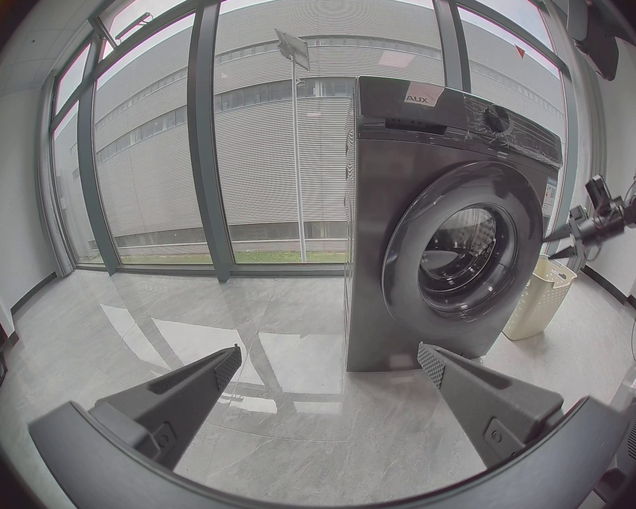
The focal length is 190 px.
<question>Which of the point at <181, 283> or the point at <329, 135> is the shorter distance from the camera? Answer in a sentence.</question>
<answer>The nearer one is the point at <329, 135>.</answer>
<question>Which of the point at <415, 286> or the point at <286, 170> is the shorter distance from the camera? Answer in a sentence.</question>
<answer>The nearer one is the point at <415, 286>.</answer>
<question>How far does the point at <415, 286> sit from the point at <238, 111>? Tell me briefly.</question>
<answer>Just about 49.4 inches.</answer>
<question>The point at <266, 179> and the point at <267, 310>: distance? Tell me briefly.</question>
<answer>Looks like 29.8 inches.</answer>
<question>how far is the point at <329, 135> from the point at <286, 170> in real life
Answer in a sentence.</question>
<answer>They're about 12.7 inches apart.</answer>
